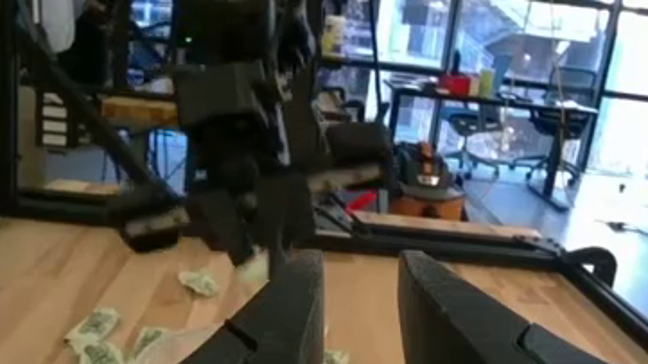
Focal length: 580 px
**So how far away from us is pixel (358, 146) in this picture?
[A] 620 millimeters [B] 215 millimeters [C] 365 millimeters [D] 1053 millimeters**
C

**Estimate the distance between the camera and pixel (236, 121).
[A] 361 millimeters [B] 97 millimeters [C] 187 millimeters [D] 50 millimeters**
A

**Is it the case that pixel (376, 338) lies farther from the camera than pixel (259, 40)?
[A] No [B] Yes**
B

**For this image, determine the depth of pixel (394, 9).
[A] 11213 millimeters [B] 7018 millimeters [C] 4392 millimeters [D] 17916 millimeters**
C

